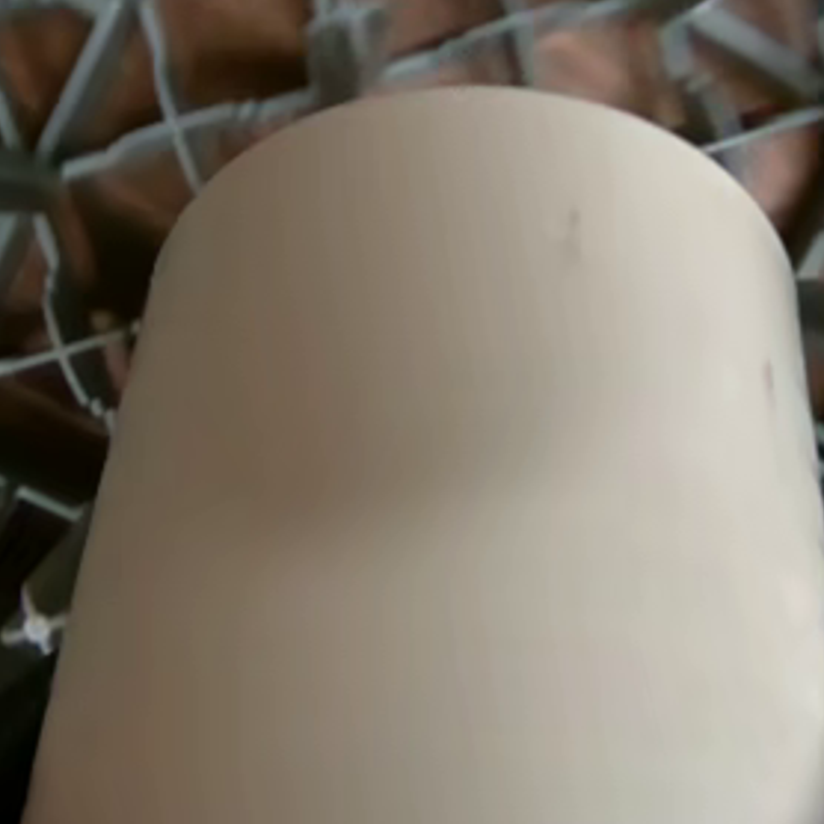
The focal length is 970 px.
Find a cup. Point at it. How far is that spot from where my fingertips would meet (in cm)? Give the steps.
Where the fingertips would meet: pixel (432, 697), depth ≈ 9.5 cm
Cup: pixel (454, 472), depth ≈ 6.7 cm
Ahead = object depth - fingertip depth = 6.7 - 9.5 = -2.8 cm
Right of the fingertips ≈ 0.2 cm
Down from the fingertips ≈ -2.6 cm
Total distance = √(ahead² + right² + down²) = √((-2.8)² + 0.2² + (-2.6)²) = 3.8 cm
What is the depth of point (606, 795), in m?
0.060
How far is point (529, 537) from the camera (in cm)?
6.5
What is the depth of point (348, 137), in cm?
8.4
